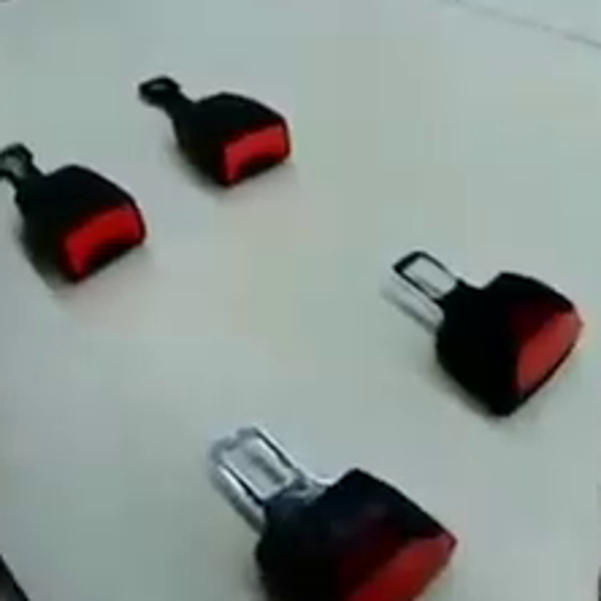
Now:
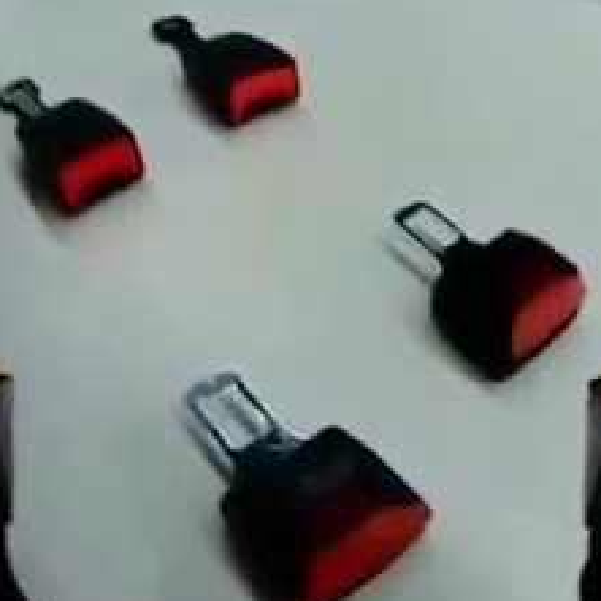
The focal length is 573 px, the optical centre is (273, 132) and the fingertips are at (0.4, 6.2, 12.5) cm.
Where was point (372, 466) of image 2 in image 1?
[396, 503]
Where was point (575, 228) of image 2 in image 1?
[565, 265]
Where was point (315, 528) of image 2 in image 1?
[347, 566]
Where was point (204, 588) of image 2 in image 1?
out of view
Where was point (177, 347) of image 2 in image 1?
[195, 407]
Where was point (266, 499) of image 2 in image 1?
[297, 543]
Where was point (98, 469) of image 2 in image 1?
[129, 526]
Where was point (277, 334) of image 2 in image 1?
[290, 388]
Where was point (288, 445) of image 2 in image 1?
[313, 491]
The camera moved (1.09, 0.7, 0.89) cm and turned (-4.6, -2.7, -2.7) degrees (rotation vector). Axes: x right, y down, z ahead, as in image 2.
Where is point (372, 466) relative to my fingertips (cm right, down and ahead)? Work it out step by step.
Same point in image 1: (396, 503)
Lens distortion: too large to triangulate
Estimated depth ≈ 14.6 cm
Right of the camera ≈ 2.9 cm
Down from the camera ≈ 9.9 cm
Offset = (right, down, depth) − fingertips = (2.9, 9.9, 14.6) − (0.4, 6.2, 12.5) = (2.5, 3.7, 2.1) cm
Would the fingertips close on that exact spot? no
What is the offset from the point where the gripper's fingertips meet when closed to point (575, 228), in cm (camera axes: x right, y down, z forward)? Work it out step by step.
Same point in image 1: (565, 265)
Lens distortion: significant, but it mostly cancels in the depth
Without the rotation = (565, 265) rotated by (4.6, 2.7, 2.7) degrees = (589, 234)
Disparity in x = 589 − 575 = 14 px
Pixels from centre = 589 − 273 = 316 px
Depth = (focal length × move right − pixels from centre × move ahead) / disparity = (573 × 1.09 − 316 × 0.89) / 14 = (624.57 − 281.24) / 14 = 343.33 / 14 = 24.5 cm
Right of the camera ≈ 14.5 cm
Down from the camera ≈ 4.7 cm
Offset = (right, down, depth) − fingertips = (14.5, 4.7, 24.5) − (0.4, 6.2, 12.5) = (14.1, -1.5, 12.0) cm
Would the fingertips close on that exact spot? no
